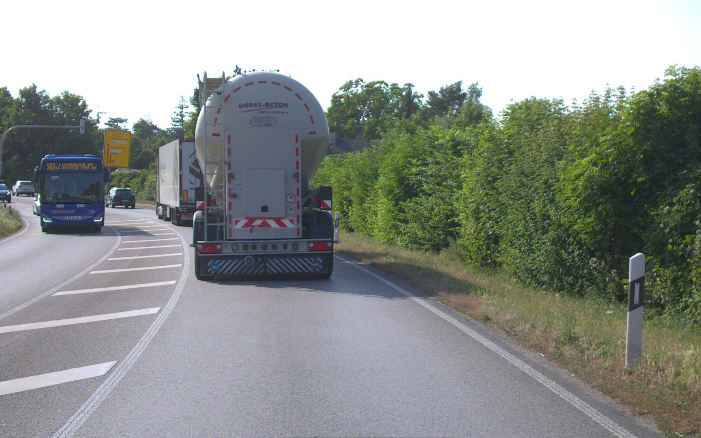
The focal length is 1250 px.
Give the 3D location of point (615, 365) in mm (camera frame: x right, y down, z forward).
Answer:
(2317, 1304, 10860)

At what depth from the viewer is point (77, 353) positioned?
12.1m

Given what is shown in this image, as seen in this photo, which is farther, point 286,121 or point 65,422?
point 286,121

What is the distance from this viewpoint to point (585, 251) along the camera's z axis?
1959 centimetres

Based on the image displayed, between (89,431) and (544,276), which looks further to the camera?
(544,276)

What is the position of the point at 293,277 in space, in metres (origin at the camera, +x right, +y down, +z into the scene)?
(-1.02, 1.16, 23.41)

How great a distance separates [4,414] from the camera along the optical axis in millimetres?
8729

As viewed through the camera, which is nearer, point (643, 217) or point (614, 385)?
point (614, 385)

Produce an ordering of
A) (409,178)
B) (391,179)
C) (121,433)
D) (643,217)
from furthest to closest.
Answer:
(391,179) > (409,178) > (643,217) > (121,433)

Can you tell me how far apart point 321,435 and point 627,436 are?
2.01m

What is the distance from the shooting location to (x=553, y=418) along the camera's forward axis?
29.2ft

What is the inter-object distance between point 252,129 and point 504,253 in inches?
253

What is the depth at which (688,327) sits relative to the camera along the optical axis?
15.3 metres

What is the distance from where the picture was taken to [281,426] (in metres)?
8.30

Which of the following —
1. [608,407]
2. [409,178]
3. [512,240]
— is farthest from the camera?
[409,178]

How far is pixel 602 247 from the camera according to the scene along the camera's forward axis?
18774 mm

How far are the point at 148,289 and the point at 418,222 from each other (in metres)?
16.1

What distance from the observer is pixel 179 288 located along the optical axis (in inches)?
804

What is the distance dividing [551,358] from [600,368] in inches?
42.7

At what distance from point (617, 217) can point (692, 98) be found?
1.95 meters

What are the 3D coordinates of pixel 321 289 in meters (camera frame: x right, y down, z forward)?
(-0.44, 1.22, 20.28)

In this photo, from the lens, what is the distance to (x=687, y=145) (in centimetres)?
1722

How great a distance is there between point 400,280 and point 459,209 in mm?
9321
